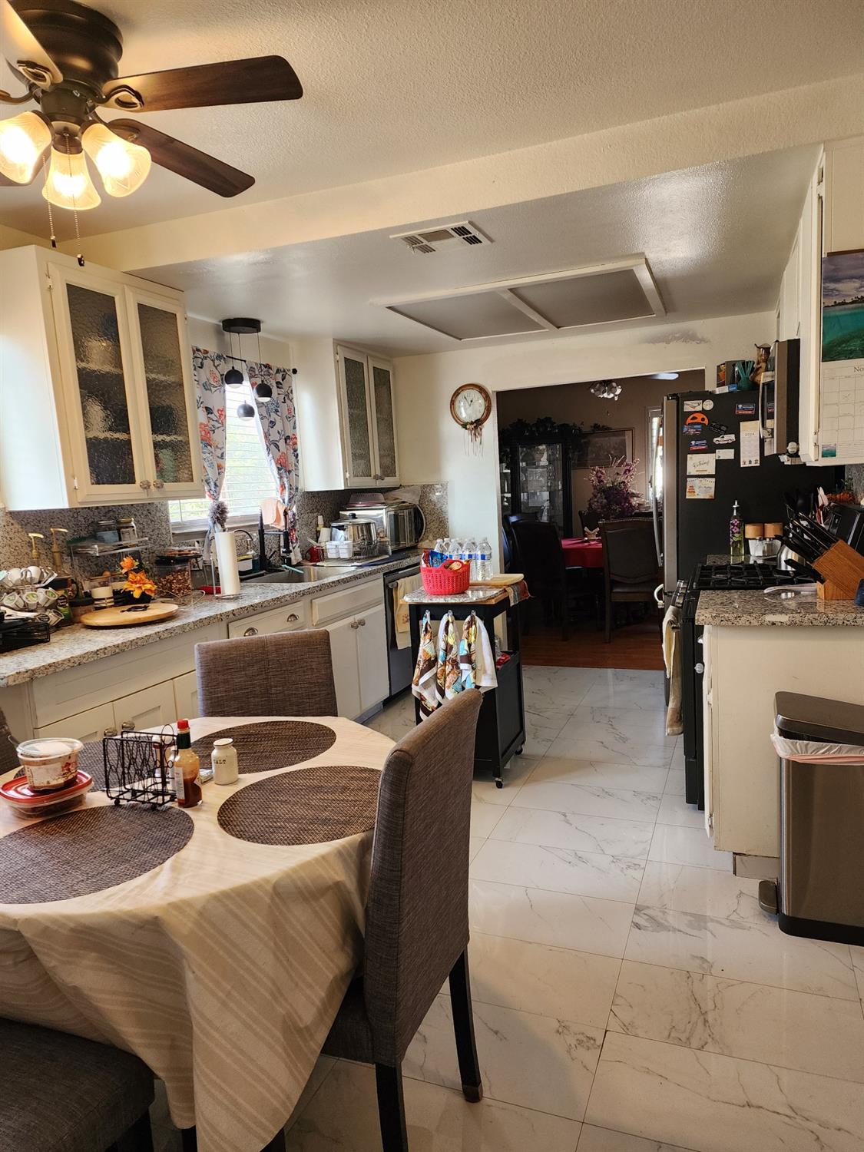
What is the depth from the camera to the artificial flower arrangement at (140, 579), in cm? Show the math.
Edges: (120, 561), (150, 601)
Real size parallel to the image plane: about 22.1 cm
Apparent size = sqrt((150 - 120)^2 + (601 - 561)^2) = 50 px
Focal length: about 770 px
Distance from the camera = focal length * real size / apparent size = 770 * 22.1 / 50 = 340.3 cm
